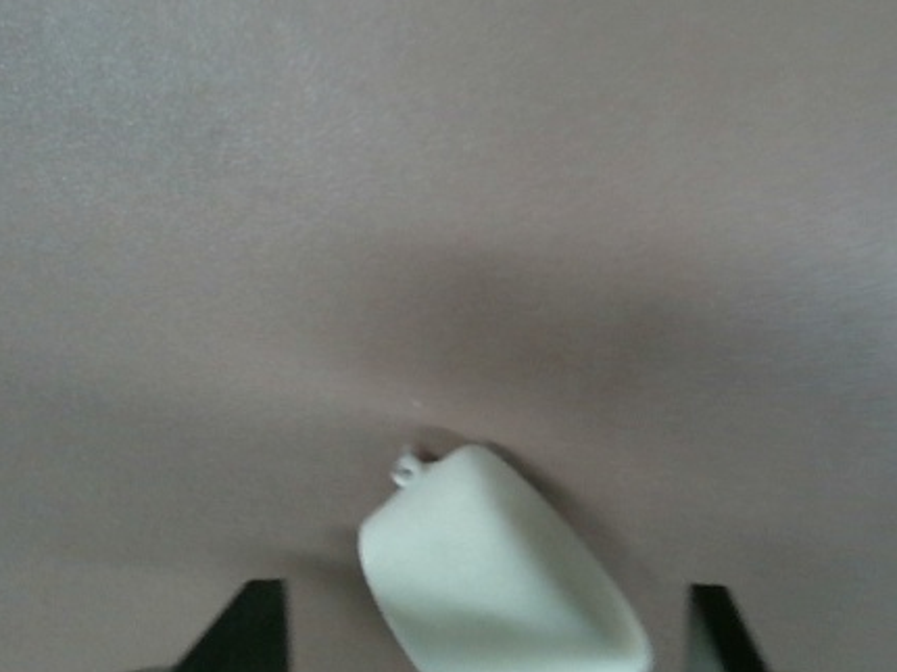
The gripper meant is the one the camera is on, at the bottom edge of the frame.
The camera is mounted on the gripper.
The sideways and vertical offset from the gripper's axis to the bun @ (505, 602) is 0.00 meters to the right and 0.01 meters up.
